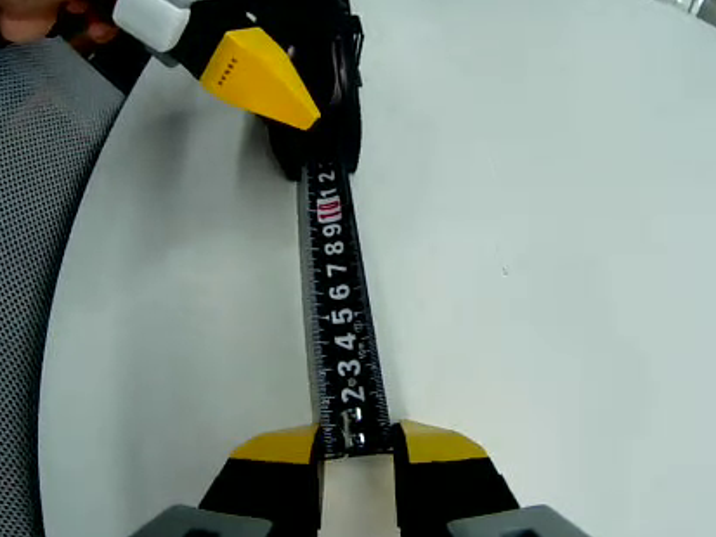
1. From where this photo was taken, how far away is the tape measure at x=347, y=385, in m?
The tape measure at x=347, y=385 sits 0.115 metres from the camera.
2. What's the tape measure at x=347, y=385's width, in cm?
The breadth of the tape measure at x=347, y=385 is about 2.2 centimetres.
